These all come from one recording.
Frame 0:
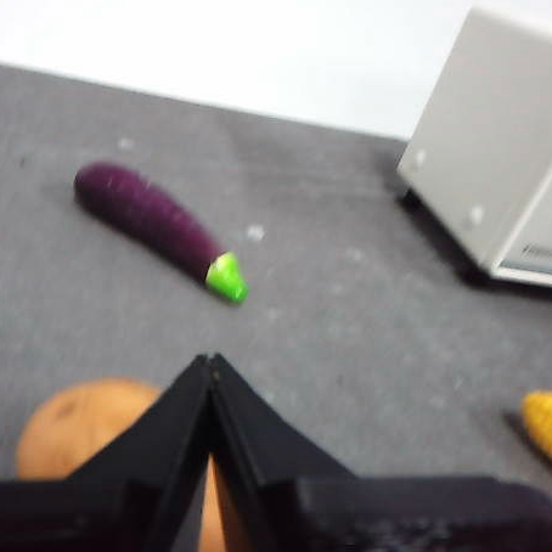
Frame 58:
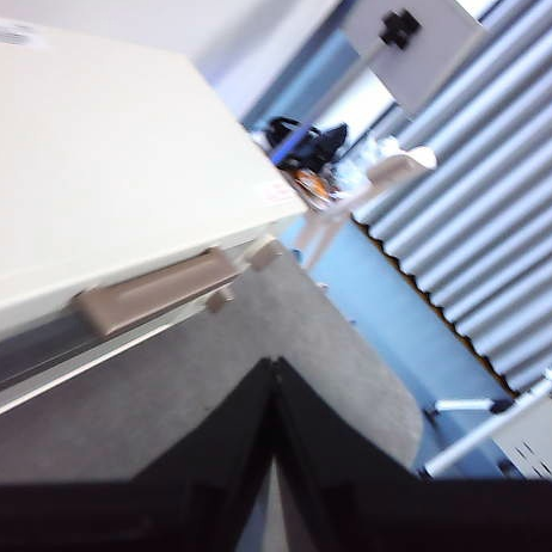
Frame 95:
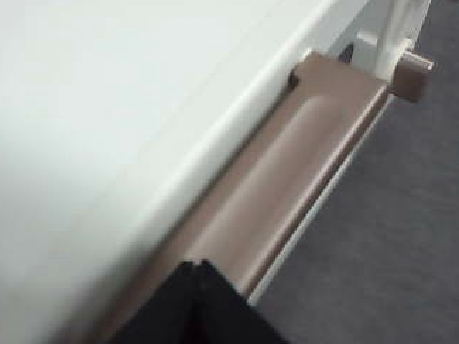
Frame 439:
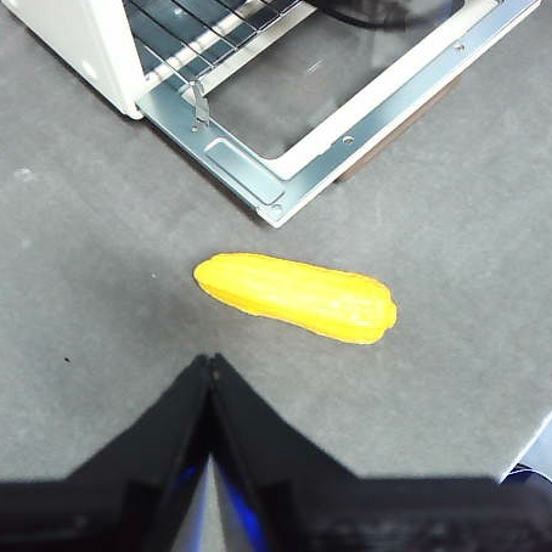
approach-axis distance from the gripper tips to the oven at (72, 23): 32.7 centimeters
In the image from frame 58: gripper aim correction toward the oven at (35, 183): 12.5 centimeters left and 1.2 centimeters up
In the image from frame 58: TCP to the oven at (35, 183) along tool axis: 17.8 centimeters
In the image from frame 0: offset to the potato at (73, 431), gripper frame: 5.1 centimeters left, 6.1 centimeters down and 6.7 centimeters forward
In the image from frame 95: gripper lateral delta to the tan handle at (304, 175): 3.0 centimeters right
